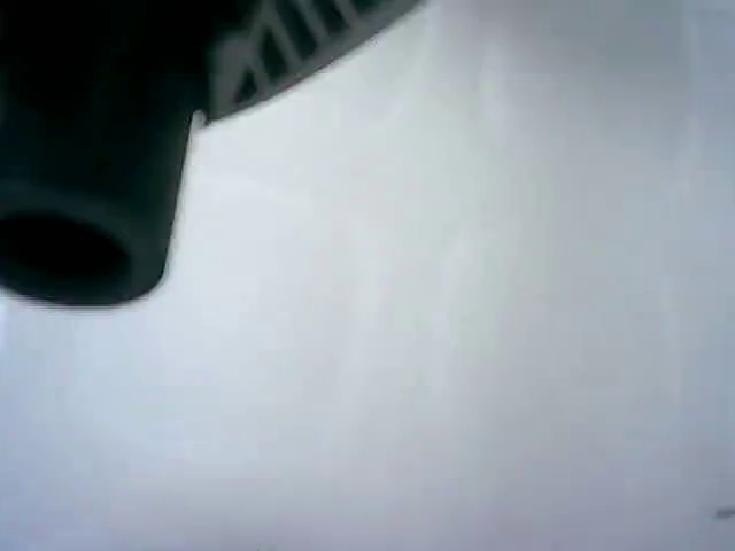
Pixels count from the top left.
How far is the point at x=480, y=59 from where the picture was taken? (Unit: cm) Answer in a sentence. The point at x=480, y=59 is at a depth of 22.4 cm.
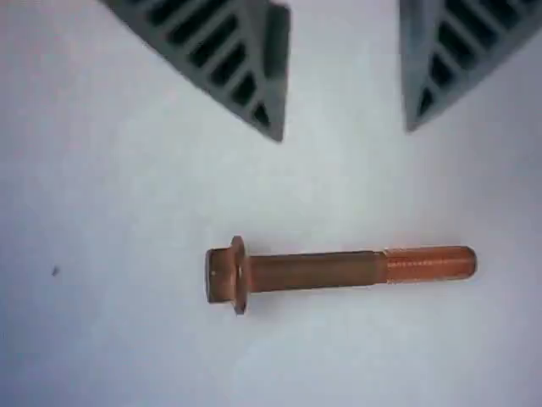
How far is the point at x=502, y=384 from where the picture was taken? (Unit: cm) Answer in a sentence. The point at x=502, y=384 is at a depth of 20.7 cm.
